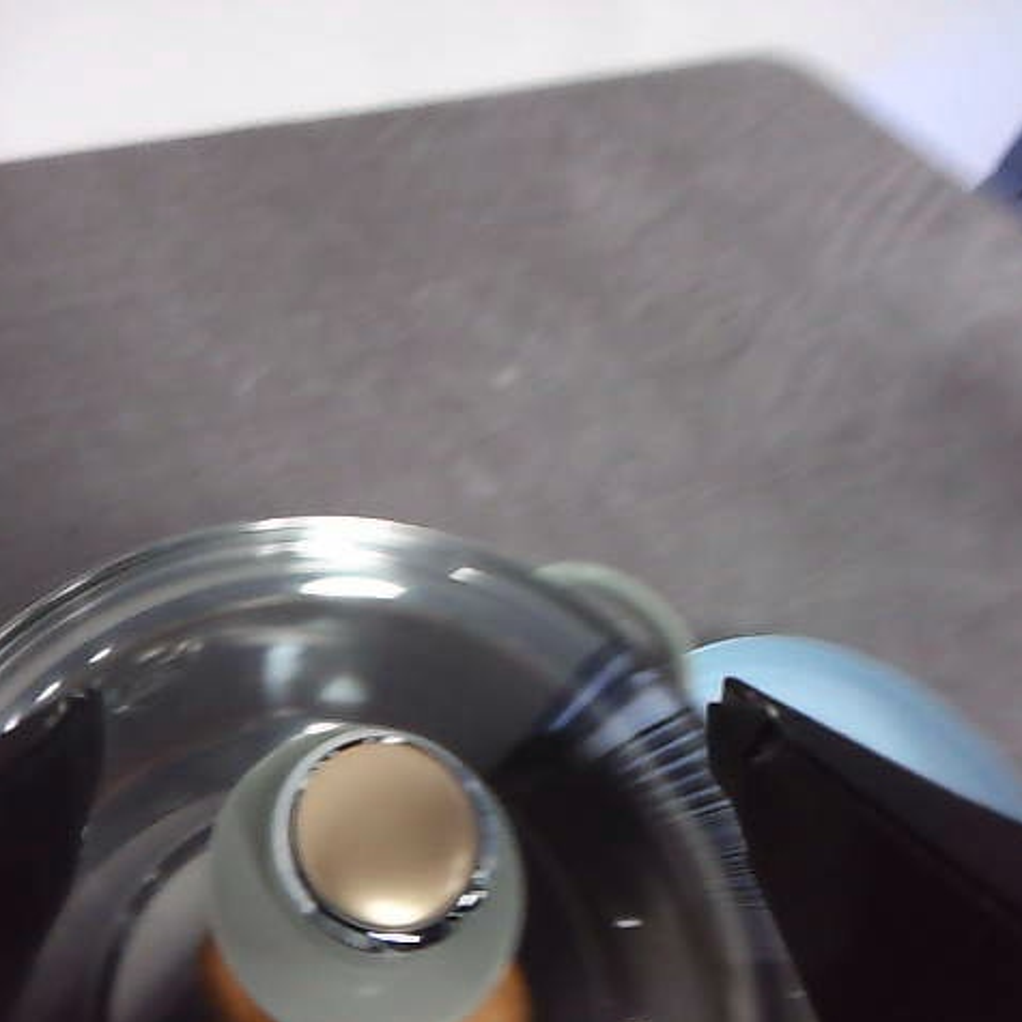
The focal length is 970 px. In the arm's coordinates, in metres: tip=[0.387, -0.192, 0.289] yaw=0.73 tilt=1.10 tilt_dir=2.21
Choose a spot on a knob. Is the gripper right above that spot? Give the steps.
Knob: pixel (368, 863)
Spot straight below the gripper: (336, 934)
Error right in the image: about 0.005 m
Error up in the image: about 0.013 m
Image right, in the arm's axes = (cos(yaw), sin(yaw)) = (cos(0.73), sin(0.73)) = (0.745, 0.667)
Image up, in the arm's axes = (-sin(yaw), cos(yaw)) = (-0.667, 0.745)
Move = error right * image right + error up * image up = 0.005 * (0.745, 0.667) + 0.013 * (-0.667, 0.745) = (-0.005, 0.013) m
Target = tip + move = (0.387, -0.192) + (-0.005, 0.013) = (0.382, -0.179) m
Length of the move = sqrt((-0.005)^2 + 0.013^2) = 0.014 m
Lined up (within 0.02 m)? 0.014 < 0.02, so yes
